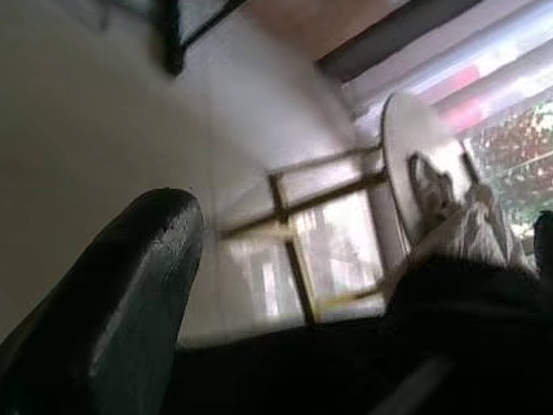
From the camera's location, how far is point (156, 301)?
80 millimetres

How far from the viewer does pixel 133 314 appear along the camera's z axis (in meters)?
0.071

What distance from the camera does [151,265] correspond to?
0.078m

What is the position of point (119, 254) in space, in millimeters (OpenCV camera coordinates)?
(-21, 6, 76)

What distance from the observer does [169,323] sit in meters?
0.086

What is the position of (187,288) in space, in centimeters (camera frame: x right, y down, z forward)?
(-1.5, 1.4, 9.7)

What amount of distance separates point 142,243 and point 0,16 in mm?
1038

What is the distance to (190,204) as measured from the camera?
3.85 inches

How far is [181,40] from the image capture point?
1.240 m

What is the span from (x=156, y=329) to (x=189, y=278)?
1.8 cm

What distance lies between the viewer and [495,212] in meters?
1.008

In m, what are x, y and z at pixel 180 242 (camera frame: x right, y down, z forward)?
(-0.016, 0.006, 0.091)

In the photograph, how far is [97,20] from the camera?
43.64 inches

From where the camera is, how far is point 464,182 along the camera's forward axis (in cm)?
120.4

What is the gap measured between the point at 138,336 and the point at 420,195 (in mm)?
934
